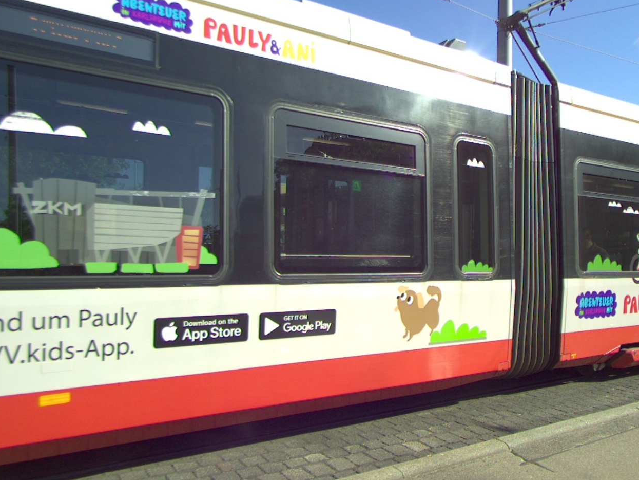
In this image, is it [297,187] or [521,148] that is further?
[521,148]

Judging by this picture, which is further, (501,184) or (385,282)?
(501,184)

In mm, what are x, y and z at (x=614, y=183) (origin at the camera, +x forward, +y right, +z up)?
(9089, 5489, 1008)

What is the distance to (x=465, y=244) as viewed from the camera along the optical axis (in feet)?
14.7

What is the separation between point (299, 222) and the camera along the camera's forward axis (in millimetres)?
3703

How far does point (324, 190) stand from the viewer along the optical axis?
6499 millimetres

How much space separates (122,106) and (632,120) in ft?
19.0

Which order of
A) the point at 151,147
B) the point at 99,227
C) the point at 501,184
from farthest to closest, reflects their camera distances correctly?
the point at 151,147
the point at 501,184
the point at 99,227

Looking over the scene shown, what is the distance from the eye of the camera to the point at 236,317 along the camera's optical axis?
3471 mm

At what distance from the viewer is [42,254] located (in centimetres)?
294

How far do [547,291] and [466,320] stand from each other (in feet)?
4.45

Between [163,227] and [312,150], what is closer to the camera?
[163,227]

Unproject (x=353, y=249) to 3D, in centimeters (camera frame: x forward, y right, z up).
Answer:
(660, 46, -12)

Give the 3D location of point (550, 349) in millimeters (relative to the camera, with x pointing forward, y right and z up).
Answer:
(5344, 2530, -1141)

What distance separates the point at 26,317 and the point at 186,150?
10.3 ft

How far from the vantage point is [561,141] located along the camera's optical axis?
5.36 meters

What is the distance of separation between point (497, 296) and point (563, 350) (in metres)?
1.33

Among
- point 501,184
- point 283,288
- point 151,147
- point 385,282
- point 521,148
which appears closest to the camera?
point 283,288

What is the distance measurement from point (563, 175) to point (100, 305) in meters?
4.80

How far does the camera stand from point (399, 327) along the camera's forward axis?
416 cm

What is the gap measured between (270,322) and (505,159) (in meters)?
2.85

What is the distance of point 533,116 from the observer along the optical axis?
17.3 ft

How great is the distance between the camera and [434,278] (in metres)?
4.35
